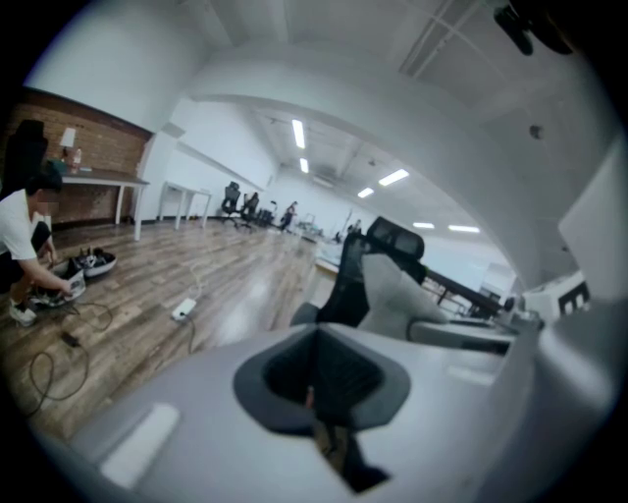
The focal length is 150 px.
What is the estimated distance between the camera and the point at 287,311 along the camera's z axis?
4.814 ft

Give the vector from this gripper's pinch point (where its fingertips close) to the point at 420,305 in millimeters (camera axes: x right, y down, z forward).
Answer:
(96, -1, 13)

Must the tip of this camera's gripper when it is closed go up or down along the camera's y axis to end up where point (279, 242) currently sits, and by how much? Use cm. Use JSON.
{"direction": "up", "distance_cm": 35.3}

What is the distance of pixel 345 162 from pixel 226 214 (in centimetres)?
428.5

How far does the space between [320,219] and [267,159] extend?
3.127 metres

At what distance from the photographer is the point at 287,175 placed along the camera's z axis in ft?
19.415

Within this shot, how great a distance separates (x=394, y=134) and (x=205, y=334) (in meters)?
2.582

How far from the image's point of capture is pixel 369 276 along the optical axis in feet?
0.520

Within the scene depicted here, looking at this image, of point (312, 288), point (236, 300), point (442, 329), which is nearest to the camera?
point (442, 329)

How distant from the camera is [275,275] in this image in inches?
84.79

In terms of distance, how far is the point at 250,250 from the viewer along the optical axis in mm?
2716

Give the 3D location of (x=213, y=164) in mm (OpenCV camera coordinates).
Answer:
(-2304, -1994, 2657)

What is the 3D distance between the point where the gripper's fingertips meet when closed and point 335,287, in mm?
665

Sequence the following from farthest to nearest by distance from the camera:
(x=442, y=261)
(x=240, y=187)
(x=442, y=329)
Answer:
1. (x=442, y=261)
2. (x=240, y=187)
3. (x=442, y=329)

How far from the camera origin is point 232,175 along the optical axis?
3484 mm

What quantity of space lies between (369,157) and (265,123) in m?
3.120

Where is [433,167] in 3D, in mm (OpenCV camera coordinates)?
(1436, -1036, 1363)

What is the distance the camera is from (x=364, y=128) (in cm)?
128.7

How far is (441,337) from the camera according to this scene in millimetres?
93

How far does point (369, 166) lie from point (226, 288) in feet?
16.196

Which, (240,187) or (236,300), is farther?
(240,187)

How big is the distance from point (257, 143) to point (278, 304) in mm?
4629

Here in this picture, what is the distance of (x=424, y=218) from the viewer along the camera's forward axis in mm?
5130

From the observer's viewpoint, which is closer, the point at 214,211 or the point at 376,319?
the point at 376,319

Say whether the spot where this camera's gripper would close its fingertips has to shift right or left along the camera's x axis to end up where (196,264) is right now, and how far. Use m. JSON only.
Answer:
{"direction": "left", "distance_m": 1.411}

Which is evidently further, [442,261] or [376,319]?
[442,261]

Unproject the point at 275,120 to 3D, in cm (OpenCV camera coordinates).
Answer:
(-101.2, -335.2, 292.7)
